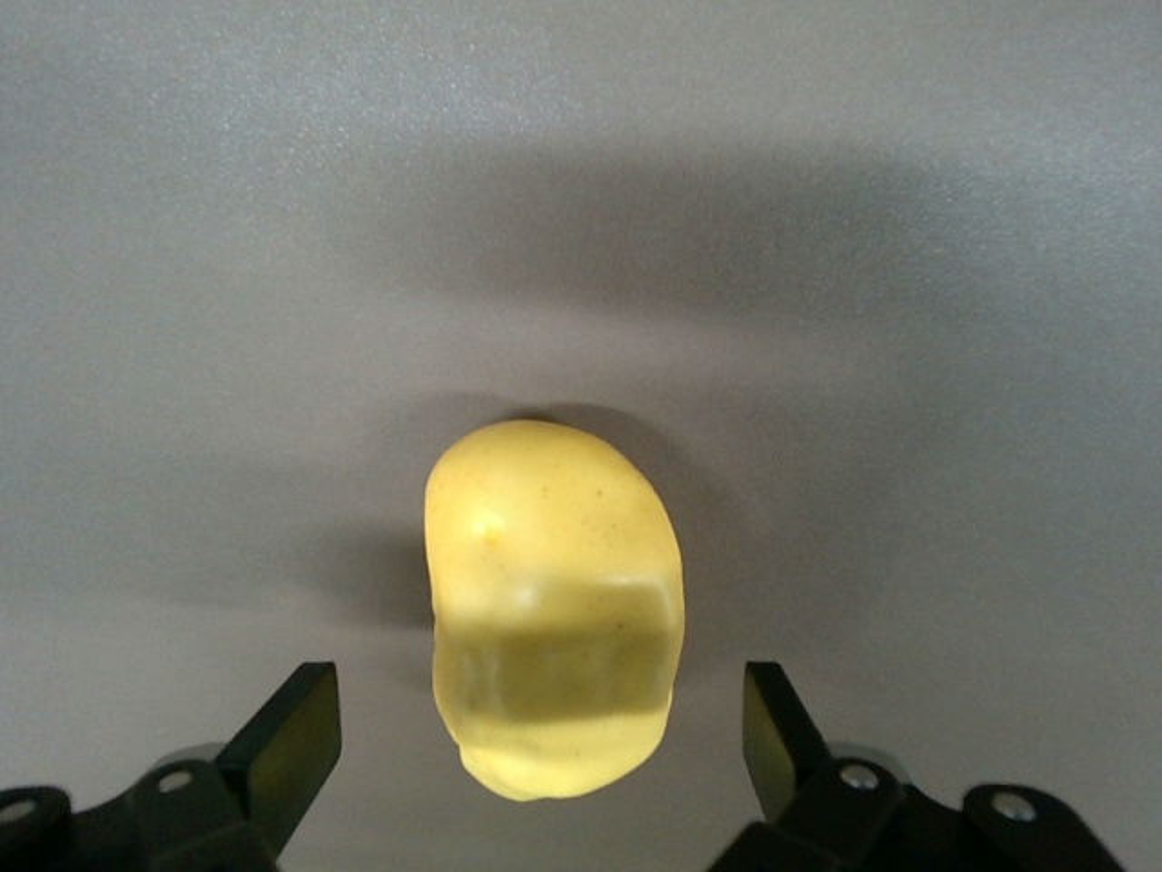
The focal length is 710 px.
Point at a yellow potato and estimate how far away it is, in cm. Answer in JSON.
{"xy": [554, 562], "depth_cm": 13.5}
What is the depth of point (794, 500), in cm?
16.7
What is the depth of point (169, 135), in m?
0.140
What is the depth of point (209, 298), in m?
0.151
